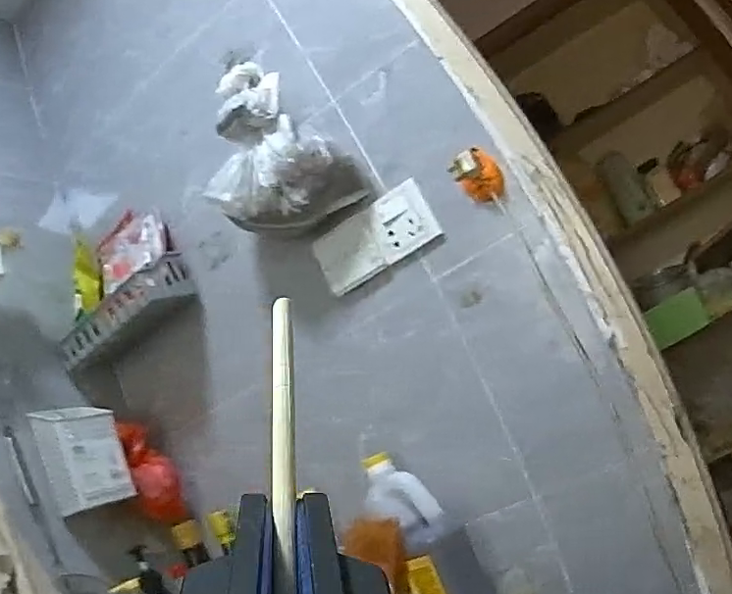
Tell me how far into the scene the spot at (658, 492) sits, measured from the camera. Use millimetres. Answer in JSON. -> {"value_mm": 633}
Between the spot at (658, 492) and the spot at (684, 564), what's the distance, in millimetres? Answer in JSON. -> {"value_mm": 100}
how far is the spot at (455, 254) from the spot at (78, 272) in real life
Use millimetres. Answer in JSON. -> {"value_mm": 608}
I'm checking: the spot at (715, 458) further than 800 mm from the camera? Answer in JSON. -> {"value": true}
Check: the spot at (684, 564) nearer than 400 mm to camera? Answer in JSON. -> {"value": false}
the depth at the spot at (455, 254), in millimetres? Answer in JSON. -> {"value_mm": 757}
